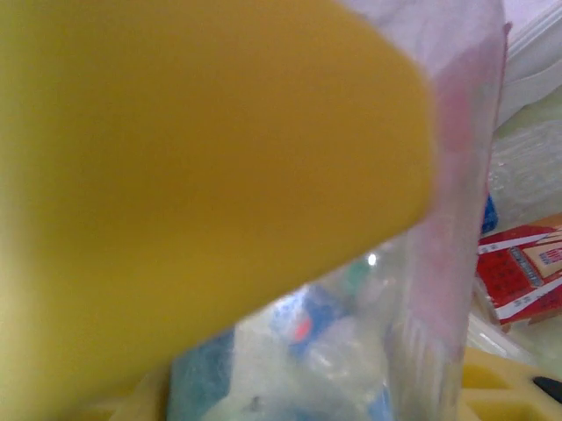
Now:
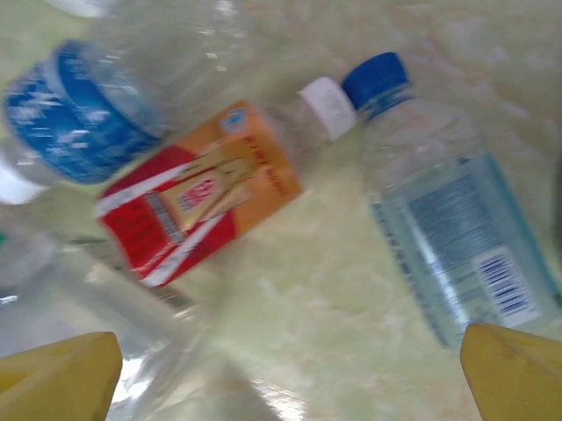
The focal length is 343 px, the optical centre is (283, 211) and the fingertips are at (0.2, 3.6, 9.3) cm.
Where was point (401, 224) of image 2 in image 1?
out of view
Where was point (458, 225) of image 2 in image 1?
out of view
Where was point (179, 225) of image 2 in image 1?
[540, 273]
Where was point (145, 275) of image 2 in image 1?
[502, 305]
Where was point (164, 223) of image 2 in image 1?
[526, 269]
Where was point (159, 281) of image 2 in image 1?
[510, 314]
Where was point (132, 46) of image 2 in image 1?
[515, 169]
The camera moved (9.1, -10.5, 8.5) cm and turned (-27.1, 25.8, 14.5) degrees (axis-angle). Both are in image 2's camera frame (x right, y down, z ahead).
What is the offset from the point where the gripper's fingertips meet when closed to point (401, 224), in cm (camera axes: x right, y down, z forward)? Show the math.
In image 1: out of view, so can't triangulate
Depth ≈ 15.2 cm
Right of the camera = (x - centre x) * depth / focal length = (401 - 283) * 15.2 / 343 = 5.2 cm
Down from the camera = (y - centre y) * depth / focal length = (224 - 211) * 15.2 / 343 = 0.6 cm
From the fingertips = (right, down, depth) - fingertips = (5.2, 0.6, 15.2) - (0.2, 3.6, 9.3) = (5.0, -3.0, 5.9) cm
Between the fingers? no
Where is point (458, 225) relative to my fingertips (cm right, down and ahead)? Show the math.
In image 1: out of view, so can't triangulate
Depth ≈ 14.5 cm
Right of the camera = (x - centre x) * depth / focal length = (458 - 283) * 14.5 / 343 = 7.4 cm
Down from the camera = (y - centre y) * depth / focal length = (225 - 211) * 14.5 / 343 = 0.6 cm
From the fingertips = (right, down, depth) - fingertips = (7.4, 0.6, 14.5) - (0.2, 3.6, 9.3) = (7.2, -3.0, 5.2) cm
Between the fingers? no
